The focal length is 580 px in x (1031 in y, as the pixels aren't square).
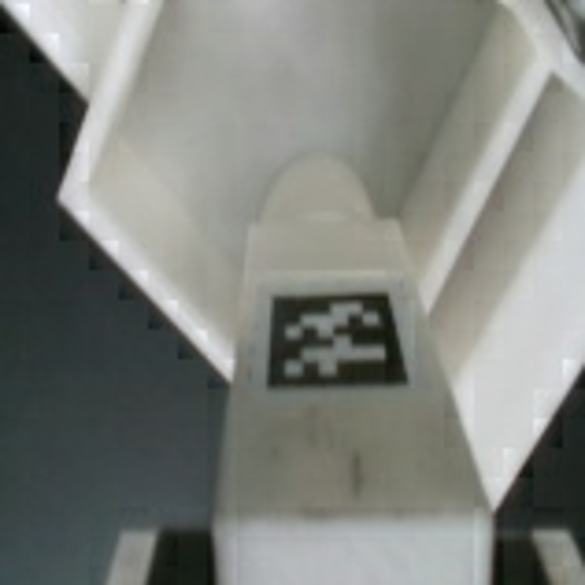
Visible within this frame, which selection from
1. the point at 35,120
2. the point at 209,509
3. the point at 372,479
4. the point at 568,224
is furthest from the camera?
the point at 209,509

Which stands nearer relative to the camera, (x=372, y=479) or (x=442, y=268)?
(x=372, y=479)

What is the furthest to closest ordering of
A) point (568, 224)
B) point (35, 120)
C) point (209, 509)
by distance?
point (209, 509) > point (35, 120) > point (568, 224)

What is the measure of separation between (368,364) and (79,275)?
9.7 cm

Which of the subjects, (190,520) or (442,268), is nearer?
(442,268)

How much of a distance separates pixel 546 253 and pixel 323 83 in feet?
0.180

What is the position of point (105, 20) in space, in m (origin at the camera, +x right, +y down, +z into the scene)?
(-0.039, -0.032, 0.123)

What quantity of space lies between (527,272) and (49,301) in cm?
11.8

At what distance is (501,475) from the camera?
0.426 feet

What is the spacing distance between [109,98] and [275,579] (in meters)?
0.072

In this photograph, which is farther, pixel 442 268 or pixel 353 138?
pixel 353 138

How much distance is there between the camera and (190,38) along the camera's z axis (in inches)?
5.43

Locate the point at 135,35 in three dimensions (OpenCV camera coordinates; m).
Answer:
(-0.030, -0.028, 0.113)

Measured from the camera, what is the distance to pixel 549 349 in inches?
4.94

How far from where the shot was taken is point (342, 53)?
13.9 cm

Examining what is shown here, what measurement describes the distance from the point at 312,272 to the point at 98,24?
0.058 m

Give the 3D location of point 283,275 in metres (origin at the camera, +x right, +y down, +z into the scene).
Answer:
(-0.002, -0.002, 0.100)

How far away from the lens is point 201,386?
6.34 inches

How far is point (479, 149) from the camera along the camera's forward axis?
12.1 centimetres

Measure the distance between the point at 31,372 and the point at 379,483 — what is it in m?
0.122

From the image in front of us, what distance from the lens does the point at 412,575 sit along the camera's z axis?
0.065 m

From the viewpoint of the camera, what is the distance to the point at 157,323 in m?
0.157

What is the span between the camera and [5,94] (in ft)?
0.466
